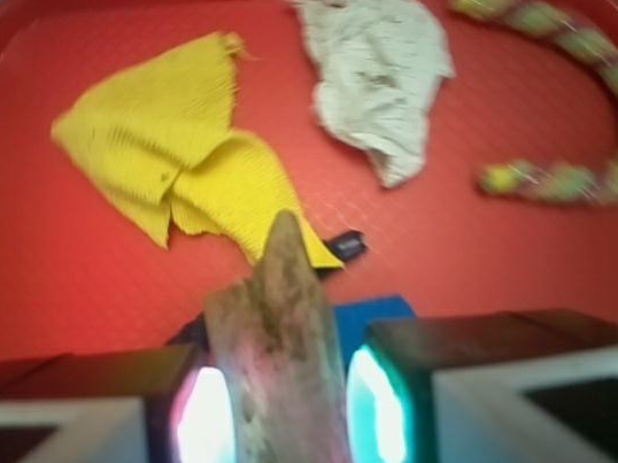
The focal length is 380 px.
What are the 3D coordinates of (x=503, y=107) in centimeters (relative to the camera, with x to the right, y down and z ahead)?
(10.7, -6.8, 20.8)

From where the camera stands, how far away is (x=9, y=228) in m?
0.197

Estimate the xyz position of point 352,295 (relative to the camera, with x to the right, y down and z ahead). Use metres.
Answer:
(0.022, 0.033, 0.193)

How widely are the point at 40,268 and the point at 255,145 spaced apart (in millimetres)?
136

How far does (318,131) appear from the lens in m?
0.205

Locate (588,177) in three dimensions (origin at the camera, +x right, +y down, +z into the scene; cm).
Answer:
(14.5, -2.8, 19.3)

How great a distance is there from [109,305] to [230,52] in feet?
0.500

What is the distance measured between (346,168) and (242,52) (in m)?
0.088

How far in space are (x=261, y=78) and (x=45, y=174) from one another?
13.3cm

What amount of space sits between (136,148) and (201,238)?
5.9 cm

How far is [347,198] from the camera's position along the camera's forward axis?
0.656ft

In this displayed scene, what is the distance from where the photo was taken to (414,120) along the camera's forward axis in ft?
0.653

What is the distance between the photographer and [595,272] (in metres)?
0.195

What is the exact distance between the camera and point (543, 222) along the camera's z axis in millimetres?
199

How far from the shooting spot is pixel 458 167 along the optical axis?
0.666 feet

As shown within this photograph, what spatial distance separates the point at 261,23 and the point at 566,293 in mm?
221

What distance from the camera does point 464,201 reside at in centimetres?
20.0

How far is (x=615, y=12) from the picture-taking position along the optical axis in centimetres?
19.6
